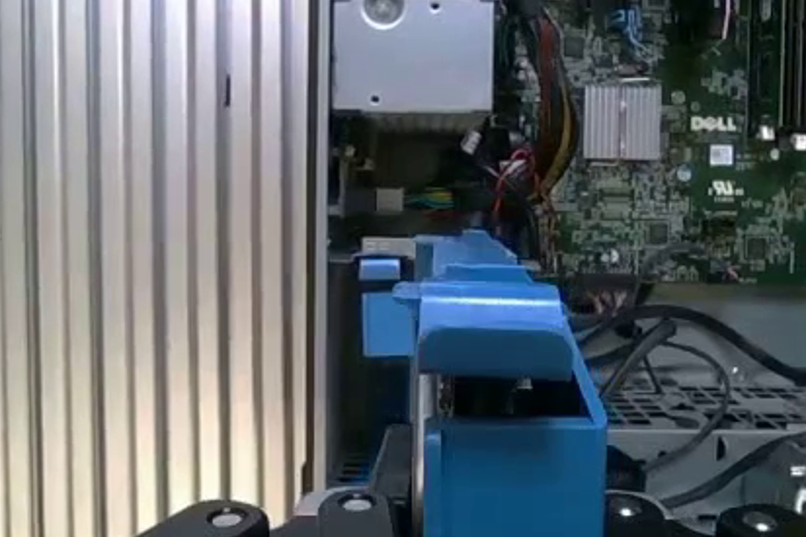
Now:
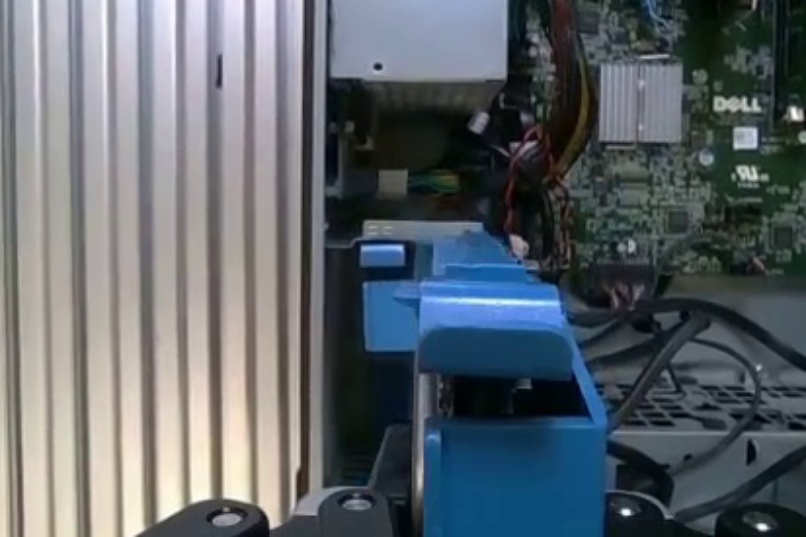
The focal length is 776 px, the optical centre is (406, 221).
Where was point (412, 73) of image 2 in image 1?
[406, 105]
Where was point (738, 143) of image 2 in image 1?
[714, 160]
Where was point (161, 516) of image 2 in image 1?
[169, 514]
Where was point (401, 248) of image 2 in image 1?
[396, 263]
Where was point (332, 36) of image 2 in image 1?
[334, 71]
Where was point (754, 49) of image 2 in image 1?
[729, 72]
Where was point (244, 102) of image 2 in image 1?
[251, 121]
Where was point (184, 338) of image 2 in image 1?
[194, 343]
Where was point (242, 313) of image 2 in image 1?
[249, 319]
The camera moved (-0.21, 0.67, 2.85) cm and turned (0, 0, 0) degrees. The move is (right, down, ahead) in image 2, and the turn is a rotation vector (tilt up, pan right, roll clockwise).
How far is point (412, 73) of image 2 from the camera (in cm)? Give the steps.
In image 1: (406, 105)
Lens distortion: small
Without the rotation = (406, 105) rotated by (0, 0, 0) degrees = (406, 105)
Shift in y = 105 − 73 = 32 px
Pixels from centre = 105 − 221 = -116 px
Depth = (focal length × move down − pixels from centre × move ahead) ÷ shift = (776 × 0.67 − (-116) × 2.85) ÷ 32 = (519.92 − (-330.6)) ÷ 32 = 850.52 ÷ 32 = 26.6 cm
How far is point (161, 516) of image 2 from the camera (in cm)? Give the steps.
In image 1: (169, 514)
Lens distortion: small
Without the rotation = (169, 514) rotated by (0, 0, 0) degrees = (169, 514)
Shift in x = 169 − 161 = 8 px, too small to triangulate
Depth ≈ 44.0 cm
